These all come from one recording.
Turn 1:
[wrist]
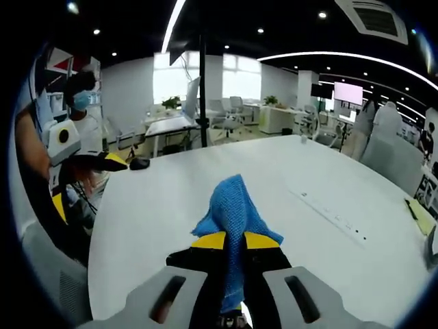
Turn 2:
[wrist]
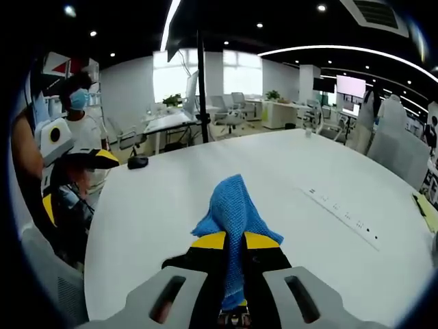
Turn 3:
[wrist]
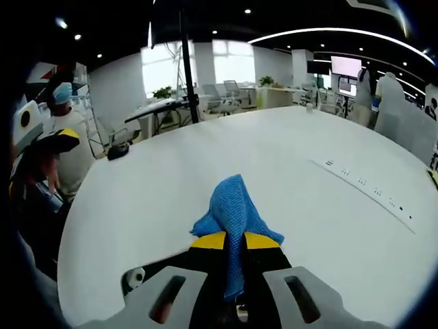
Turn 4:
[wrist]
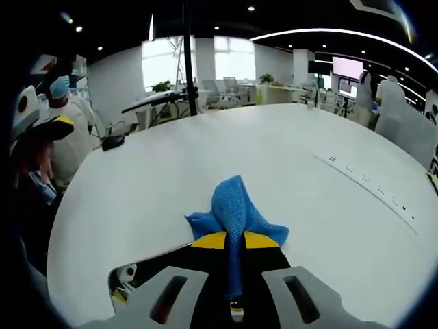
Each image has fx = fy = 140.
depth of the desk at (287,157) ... 0.25 m
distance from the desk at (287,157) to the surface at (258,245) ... 0.20 m
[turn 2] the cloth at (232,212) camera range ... 0.11 m
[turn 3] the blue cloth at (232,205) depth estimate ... 0.12 m
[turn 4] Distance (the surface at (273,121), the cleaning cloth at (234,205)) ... 0.39 m
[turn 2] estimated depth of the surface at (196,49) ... 3.40 m
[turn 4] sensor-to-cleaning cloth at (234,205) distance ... 0.12 m
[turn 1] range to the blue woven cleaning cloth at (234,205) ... 0.12 m
